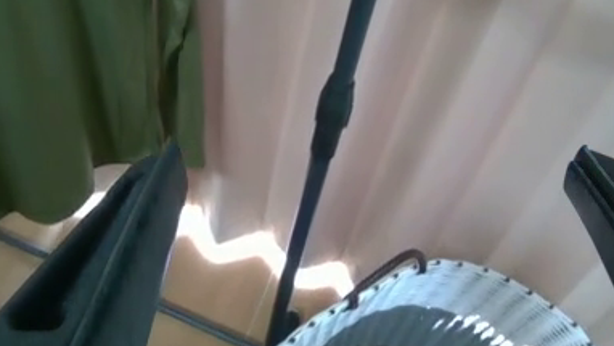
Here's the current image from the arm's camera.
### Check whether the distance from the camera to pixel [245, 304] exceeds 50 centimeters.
Yep.

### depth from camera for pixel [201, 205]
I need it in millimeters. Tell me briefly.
Pixel [201, 205] has a depth from the camera of 1166 millimeters.

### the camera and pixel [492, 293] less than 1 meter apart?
Yep.

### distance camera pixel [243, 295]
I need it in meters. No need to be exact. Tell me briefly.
Pixel [243, 295] has a depth from the camera of 1.14 meters.

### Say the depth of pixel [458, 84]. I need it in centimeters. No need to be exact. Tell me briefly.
Along the camera's viewing axis, pixel [458, 84] is 71 centimeters out.

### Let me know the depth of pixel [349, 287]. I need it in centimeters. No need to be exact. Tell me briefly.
Pixel [349, 287] appears at a camera distance of 116 centimeters.

